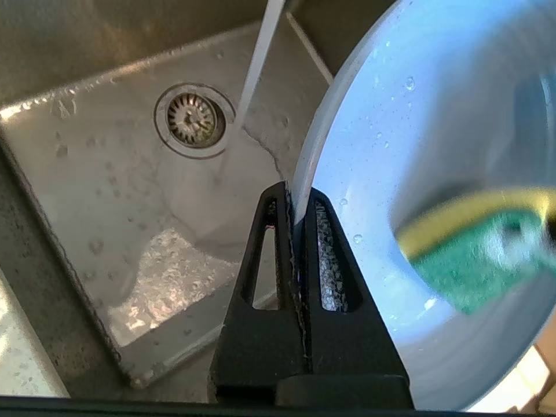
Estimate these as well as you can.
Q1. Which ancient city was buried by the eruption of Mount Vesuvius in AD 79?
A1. The Roman city of Pompeii was buried by that eruption.

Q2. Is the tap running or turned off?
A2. The tap is running, with a stream of water falling into the sink.

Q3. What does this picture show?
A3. A black gripper holds the rim of a pale dish over a metal sink with running water, while a yellow and green sponge is held against the dish.

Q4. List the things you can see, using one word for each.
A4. Sink, drain, water, gripper, dish, sponge

Q5. From the camera's point of view, how much farther is the strainer drain at column 193, row 118 than the spot at pixel column 58, row 71 (millimeters)? No need to be exact. Digits only.
A5. 98

